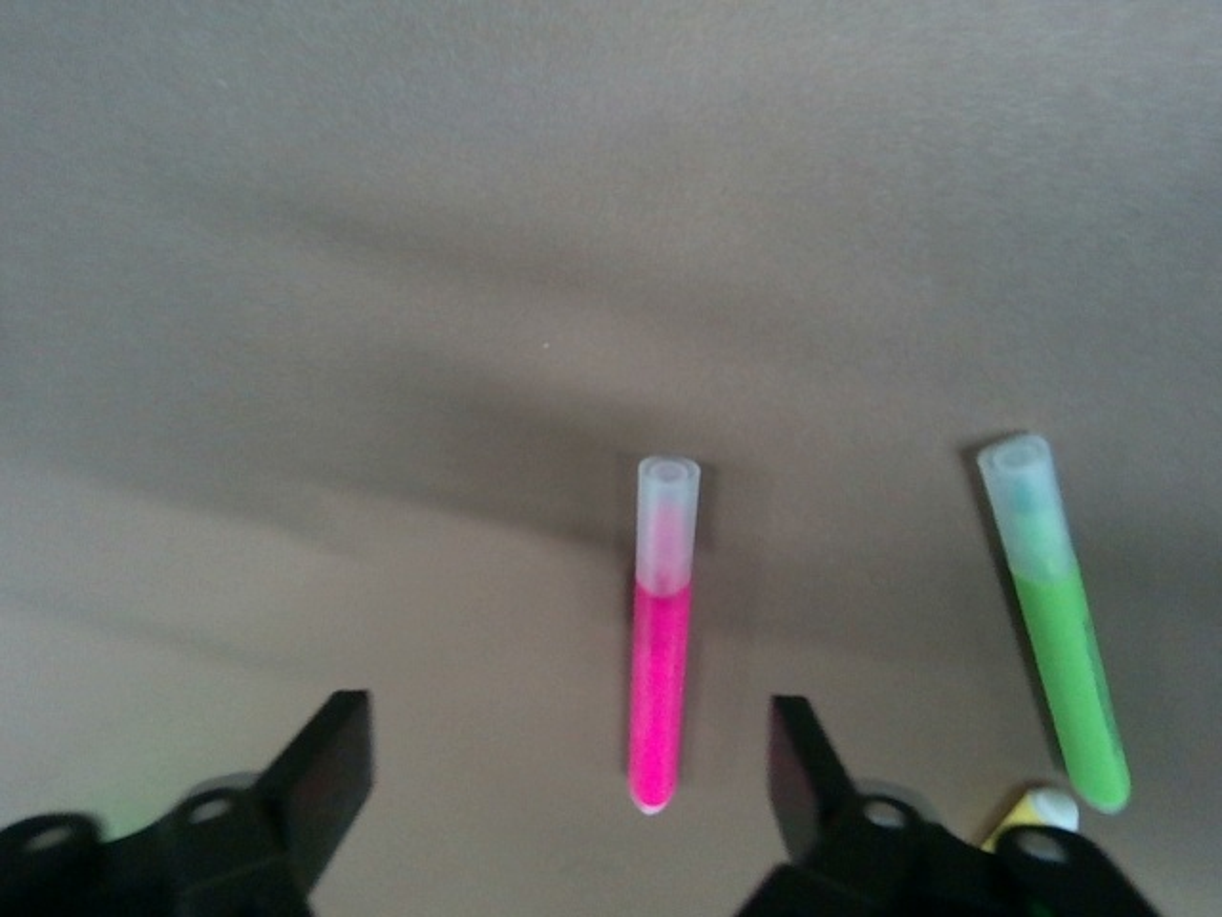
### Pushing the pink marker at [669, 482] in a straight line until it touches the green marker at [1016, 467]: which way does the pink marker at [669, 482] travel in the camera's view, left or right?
right

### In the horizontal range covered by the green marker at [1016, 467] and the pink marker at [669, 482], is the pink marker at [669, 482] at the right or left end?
left

